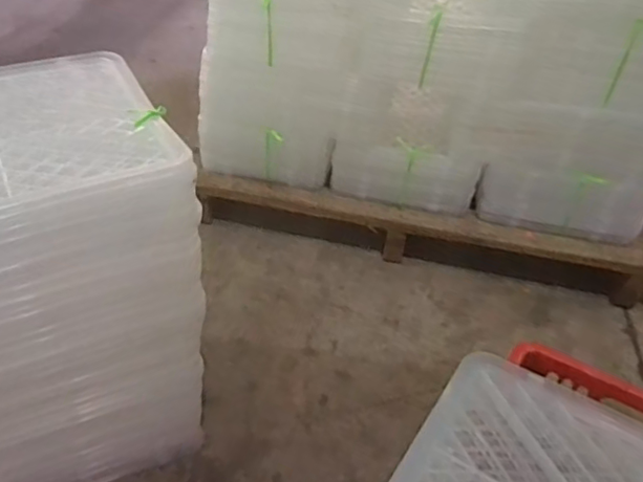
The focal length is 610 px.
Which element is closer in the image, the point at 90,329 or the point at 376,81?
the point at 90,329

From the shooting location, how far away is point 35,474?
0.887 meters

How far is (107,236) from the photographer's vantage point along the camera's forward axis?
2.220 feet

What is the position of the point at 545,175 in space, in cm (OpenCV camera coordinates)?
(42.7, -12.9, 129.5)

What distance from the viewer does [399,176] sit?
1377 mm

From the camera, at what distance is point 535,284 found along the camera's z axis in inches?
57.13

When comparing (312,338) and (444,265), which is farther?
(444,265)

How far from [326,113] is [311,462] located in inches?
27.45

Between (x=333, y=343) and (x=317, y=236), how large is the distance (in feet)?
1.053

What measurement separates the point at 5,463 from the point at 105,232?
1.450 ft

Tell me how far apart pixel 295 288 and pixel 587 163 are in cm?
61.9

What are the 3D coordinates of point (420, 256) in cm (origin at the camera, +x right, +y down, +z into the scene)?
(21.7, 3.4, 147.2)

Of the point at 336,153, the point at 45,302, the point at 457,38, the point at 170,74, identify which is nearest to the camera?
the point at 45,302

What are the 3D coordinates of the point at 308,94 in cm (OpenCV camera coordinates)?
(-3.1, -30.6, 128.9)

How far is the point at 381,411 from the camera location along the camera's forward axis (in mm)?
1165

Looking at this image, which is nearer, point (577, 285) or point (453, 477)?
point (453, 477)

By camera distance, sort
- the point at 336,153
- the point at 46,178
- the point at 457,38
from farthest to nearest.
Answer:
the point at 336,153 → the point at 457,38 → the point at 46,178

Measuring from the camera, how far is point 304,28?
121.1 cm

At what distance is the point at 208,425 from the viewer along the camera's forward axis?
108.2 centimetres

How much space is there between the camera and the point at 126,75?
81.7cm

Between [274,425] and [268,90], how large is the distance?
67.8 centimetres

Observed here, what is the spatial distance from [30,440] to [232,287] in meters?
0.601

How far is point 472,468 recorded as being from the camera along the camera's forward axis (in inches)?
28.85
